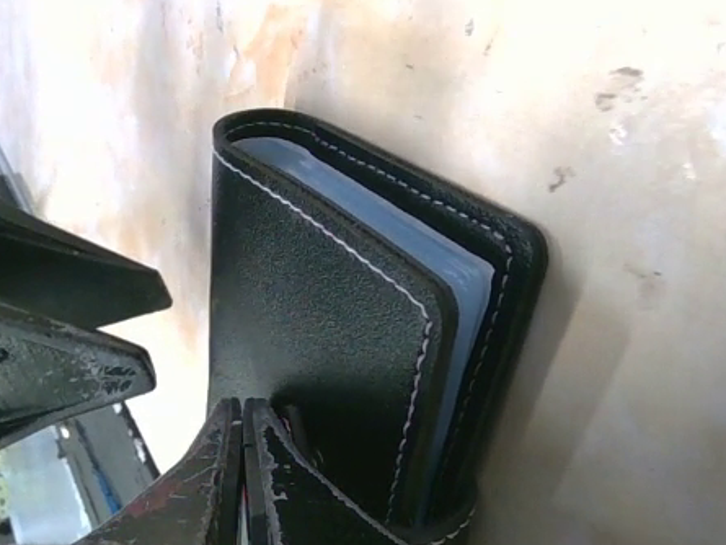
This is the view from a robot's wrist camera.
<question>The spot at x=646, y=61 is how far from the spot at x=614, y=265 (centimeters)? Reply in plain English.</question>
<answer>Straight-line distance, the spot at x=614, y=265 to the spot at x=646, y=61: 2.4 centimeters.</answer>
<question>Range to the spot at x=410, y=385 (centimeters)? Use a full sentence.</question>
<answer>The z-distance from the camera to the spot at x=410, y=385 is 10.1 centimeters.</answer>
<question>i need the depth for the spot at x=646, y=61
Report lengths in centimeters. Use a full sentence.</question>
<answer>Seen from the camera, the spot at x=646, y=61 lies at a depth of 8.5 centimeters.</answer>
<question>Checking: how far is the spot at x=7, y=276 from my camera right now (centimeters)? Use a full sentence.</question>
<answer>Measured from the camera, the spot at x=7, y=276 is 18.1 centimeters away.</answer>
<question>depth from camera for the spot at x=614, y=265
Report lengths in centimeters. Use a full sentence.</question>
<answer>The camera is separated from the spot at x=614, y=265 by 9.1 centimeters.</answer>
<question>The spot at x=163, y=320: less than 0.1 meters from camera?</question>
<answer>no</answer>
